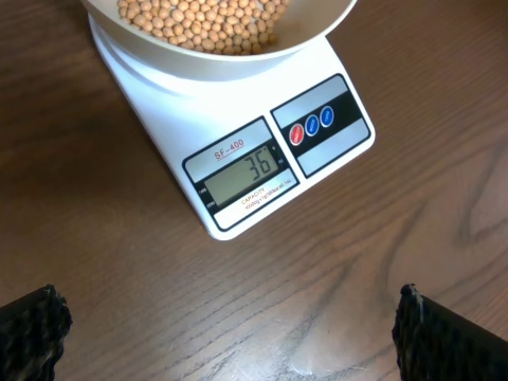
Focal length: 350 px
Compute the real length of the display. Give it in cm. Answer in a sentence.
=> Measured end to end, the display is approximately 5 centimeters.
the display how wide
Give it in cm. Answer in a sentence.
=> The width of the display is 2 centimeters.
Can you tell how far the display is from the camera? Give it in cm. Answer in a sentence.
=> As far as I can tell, the display is 23 centimeters from the camera.
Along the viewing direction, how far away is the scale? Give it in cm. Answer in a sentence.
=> In camera coordinates, the scale has a depth of 24 centimeters.
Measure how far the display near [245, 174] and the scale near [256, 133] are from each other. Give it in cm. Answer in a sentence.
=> The distance of the display near [245, 174] from the scale near [256, 133] is about 3 centimeters.
